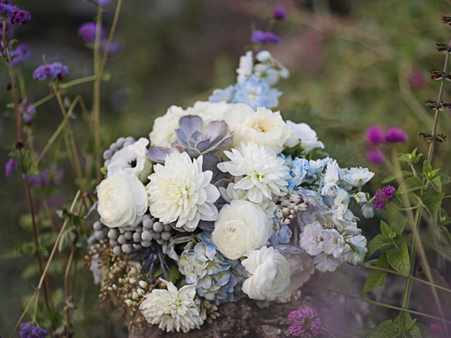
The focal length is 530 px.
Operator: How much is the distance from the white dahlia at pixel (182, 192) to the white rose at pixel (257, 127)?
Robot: 0.131 m.
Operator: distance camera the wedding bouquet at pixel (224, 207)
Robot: 0.594 m.
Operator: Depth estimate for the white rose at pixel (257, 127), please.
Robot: 0.638 m.
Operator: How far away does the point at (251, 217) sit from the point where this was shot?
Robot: 0.569 m.
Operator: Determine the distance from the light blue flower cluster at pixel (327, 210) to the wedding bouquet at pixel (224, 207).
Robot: 0.114 m.
